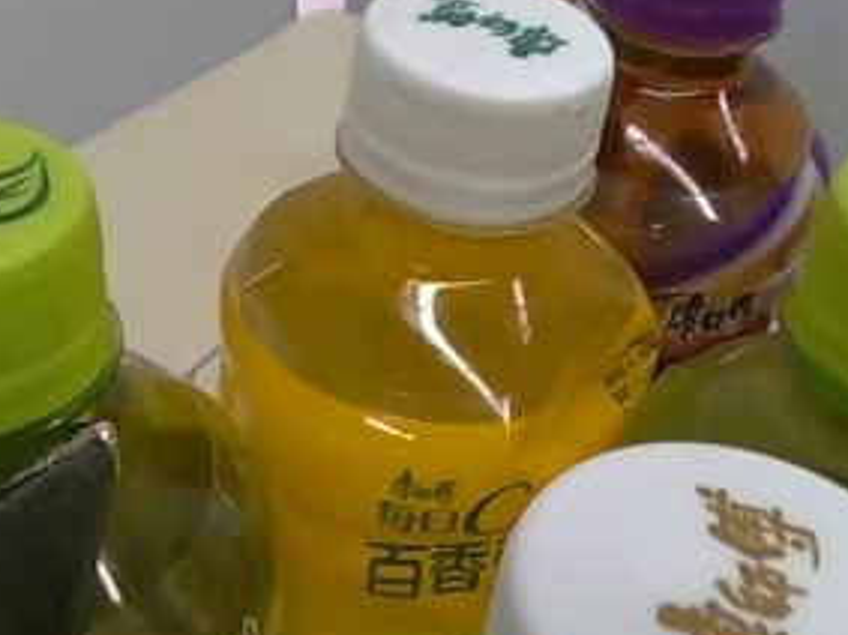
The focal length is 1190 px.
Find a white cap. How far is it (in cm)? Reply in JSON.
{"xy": [480, 76], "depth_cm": 13.0}
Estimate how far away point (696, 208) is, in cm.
19.0
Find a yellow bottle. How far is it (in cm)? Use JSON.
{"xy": [441, 342], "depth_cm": 14.5}
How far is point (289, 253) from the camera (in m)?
0.153
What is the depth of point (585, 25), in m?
0.141
